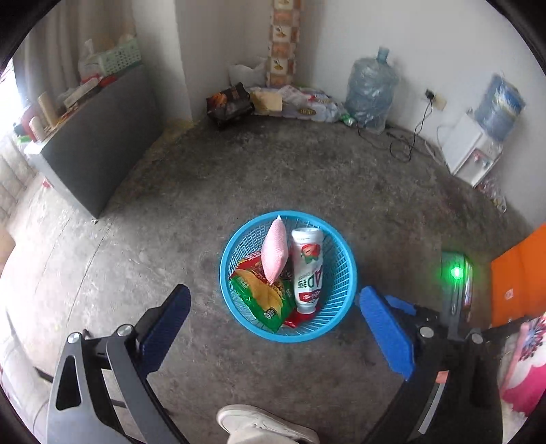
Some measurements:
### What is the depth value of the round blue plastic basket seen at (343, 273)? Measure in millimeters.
Depth: 390 mm.

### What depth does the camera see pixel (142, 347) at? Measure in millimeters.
63 mm or so.

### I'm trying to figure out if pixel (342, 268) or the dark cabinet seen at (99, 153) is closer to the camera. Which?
Pixel (342, 268) is closest.

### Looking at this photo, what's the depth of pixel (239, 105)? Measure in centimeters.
Roughly 78.5 cm.

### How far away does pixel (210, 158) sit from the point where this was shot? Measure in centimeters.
Close to 77.9 cm.

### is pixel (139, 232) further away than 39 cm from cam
Yes.

